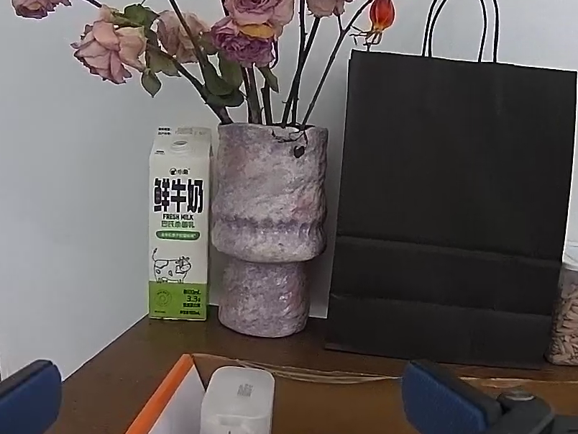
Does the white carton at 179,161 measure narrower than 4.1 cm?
Nope
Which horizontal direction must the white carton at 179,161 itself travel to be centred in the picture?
right
